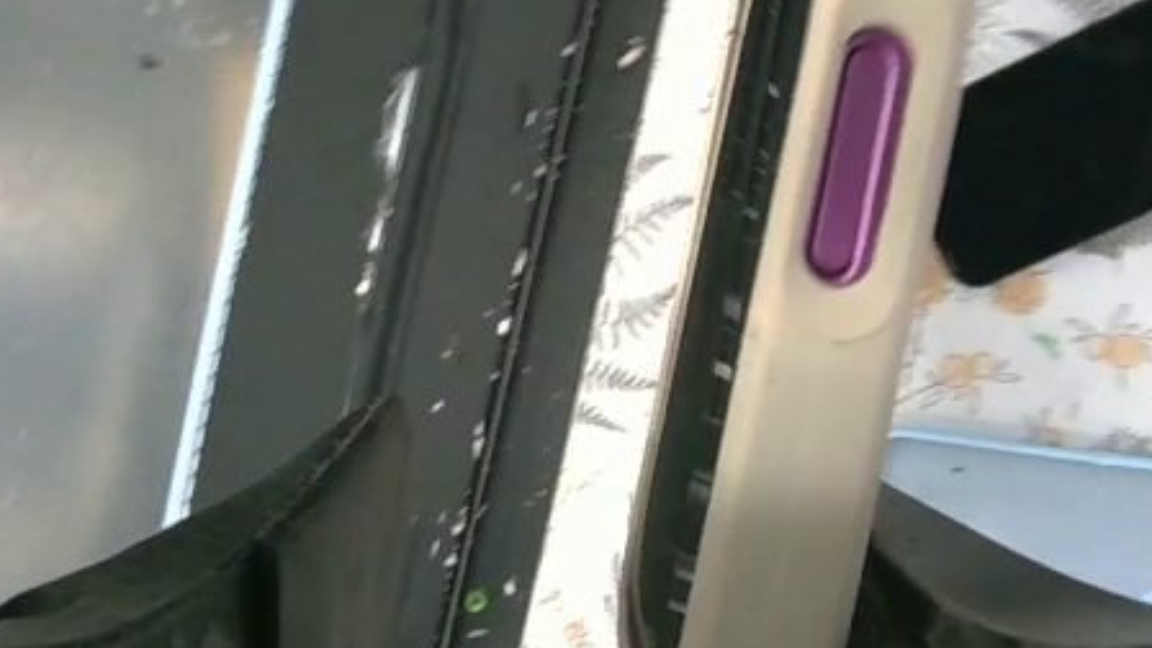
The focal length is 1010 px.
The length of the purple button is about 19 millimetres.
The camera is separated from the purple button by 75 millimetres.
